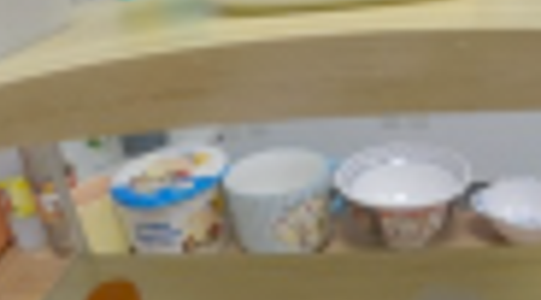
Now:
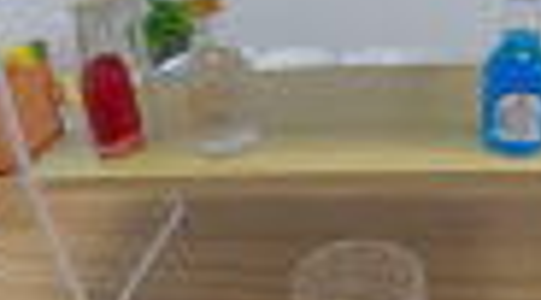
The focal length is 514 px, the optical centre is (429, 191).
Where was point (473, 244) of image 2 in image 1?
out of view
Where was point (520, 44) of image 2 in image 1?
out of view
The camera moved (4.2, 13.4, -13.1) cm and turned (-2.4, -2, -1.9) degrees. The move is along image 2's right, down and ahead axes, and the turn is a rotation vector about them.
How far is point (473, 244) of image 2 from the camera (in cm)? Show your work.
In image 1: out of view, so can't triangulate
Estimated depth: about 48.1 cm
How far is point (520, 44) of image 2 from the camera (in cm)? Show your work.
In image 1: out of view, so can't triangulate
Estimated depth: about 26.5 cm
